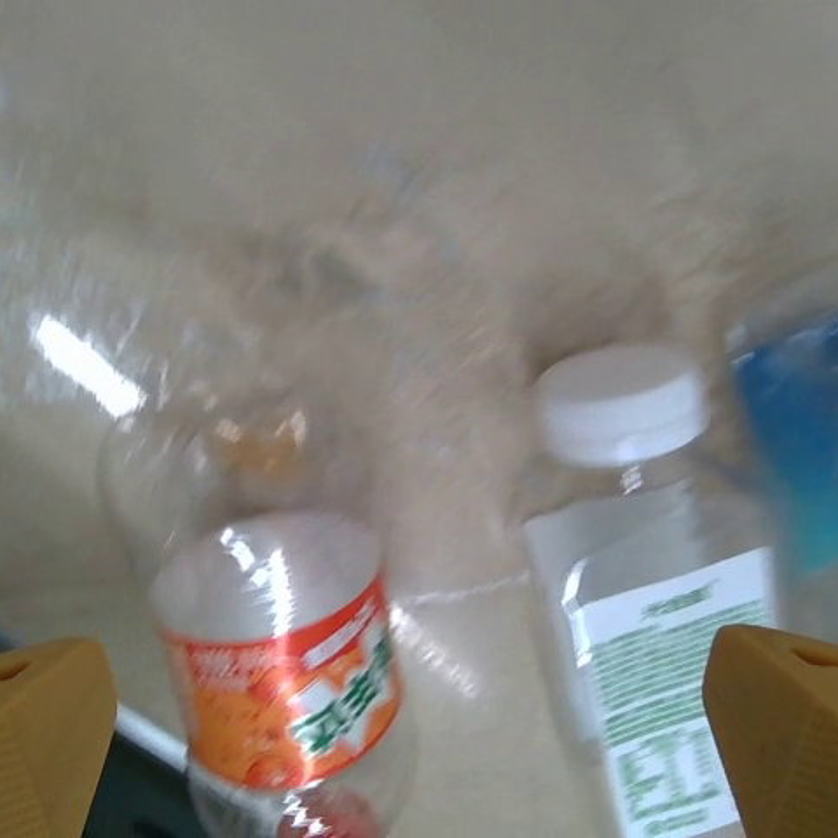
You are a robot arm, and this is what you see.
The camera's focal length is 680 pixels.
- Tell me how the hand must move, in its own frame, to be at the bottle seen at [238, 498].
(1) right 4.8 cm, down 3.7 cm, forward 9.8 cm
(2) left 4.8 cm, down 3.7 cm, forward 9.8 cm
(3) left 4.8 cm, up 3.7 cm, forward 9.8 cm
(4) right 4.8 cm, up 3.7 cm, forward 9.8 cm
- 2
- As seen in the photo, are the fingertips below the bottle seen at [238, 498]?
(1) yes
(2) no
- 1
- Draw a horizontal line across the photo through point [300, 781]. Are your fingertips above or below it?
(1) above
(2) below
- 1
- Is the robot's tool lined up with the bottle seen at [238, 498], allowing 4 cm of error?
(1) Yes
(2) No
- 2
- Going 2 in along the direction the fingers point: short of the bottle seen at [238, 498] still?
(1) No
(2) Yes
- 2
